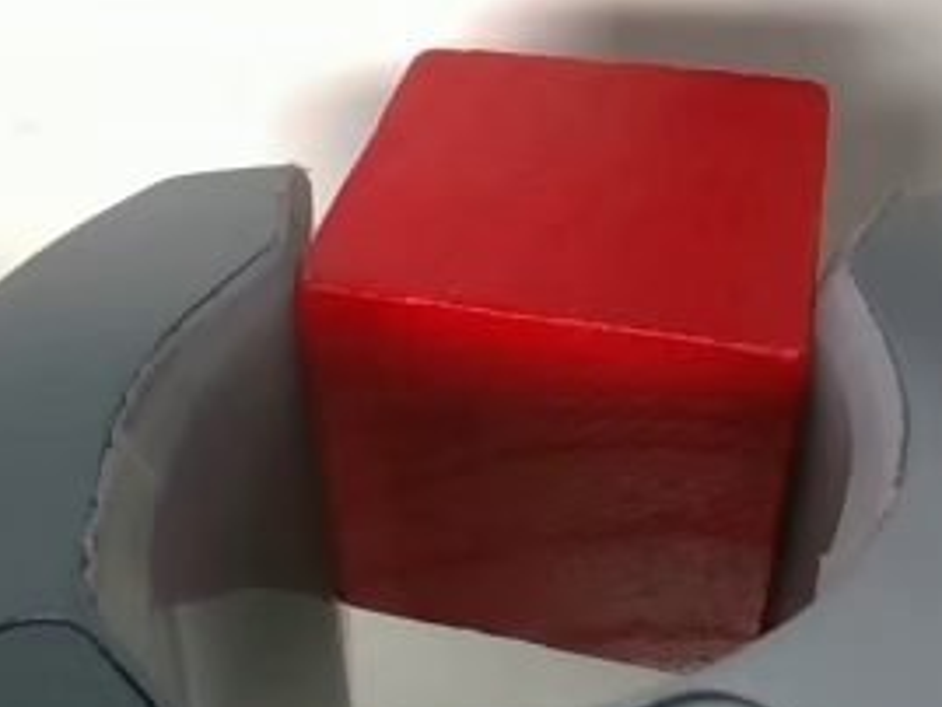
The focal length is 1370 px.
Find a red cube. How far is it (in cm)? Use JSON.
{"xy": [569, 253], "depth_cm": 10.7}
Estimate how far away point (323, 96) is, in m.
0.189
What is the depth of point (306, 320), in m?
0.108
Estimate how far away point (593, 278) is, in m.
0.104
